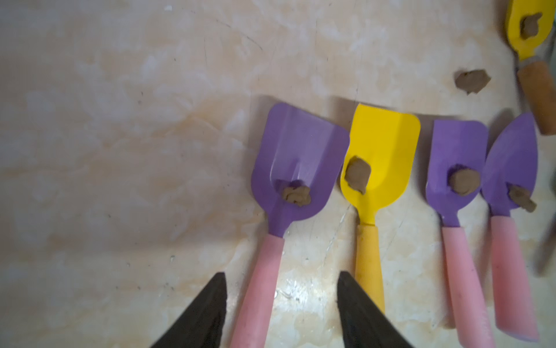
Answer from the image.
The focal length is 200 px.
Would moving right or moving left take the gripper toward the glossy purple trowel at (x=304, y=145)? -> Right
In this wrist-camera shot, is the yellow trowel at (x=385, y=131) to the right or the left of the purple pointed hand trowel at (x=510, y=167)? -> Left
